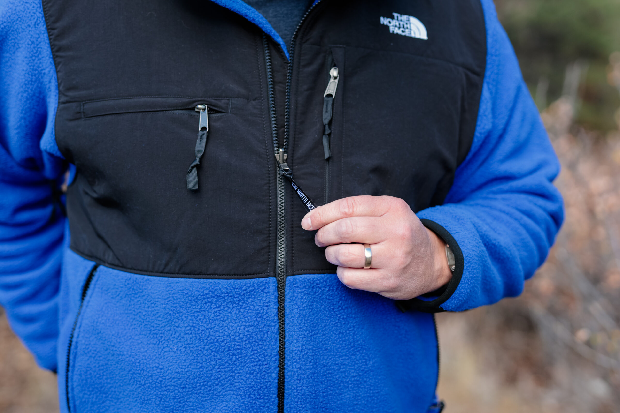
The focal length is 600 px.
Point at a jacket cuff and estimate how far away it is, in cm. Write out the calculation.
Location: (445, 288)
Edges: (426, 312), (450, 234)
Apparent span = √((450 - 426)² + (312 - 234)²) = 82 px
Real span ≈ 7.0 cm
Depth = focal length · real span / apparent span = 600 · 7.0 / 82 = 51.2 cm
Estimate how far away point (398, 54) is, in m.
0.539
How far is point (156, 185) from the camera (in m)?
0.489
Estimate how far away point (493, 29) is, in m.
0.600
